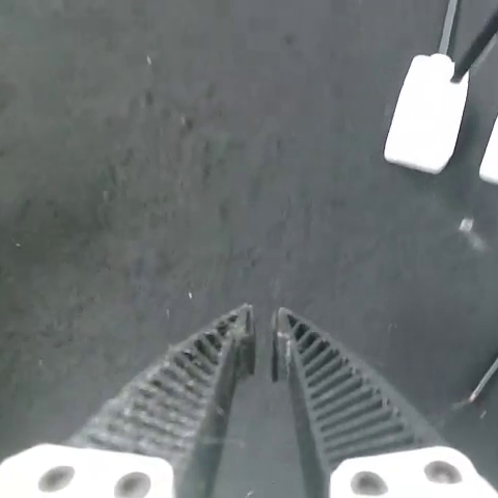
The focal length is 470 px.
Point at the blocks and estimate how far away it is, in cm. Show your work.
Pixel: (426, 115)
Opposite edges: (397, 102), (461, 120)
Apparent size = √((461 - 397)² + (120 - 102)²) = 66 px
Actual size ≈ 3.2 cm
Distance = focal length × actual size / apparent size = 470 × 3.2 / 66 = 22.8 cm
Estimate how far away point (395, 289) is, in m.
0.20
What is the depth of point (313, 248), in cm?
21.3
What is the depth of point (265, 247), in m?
0.21
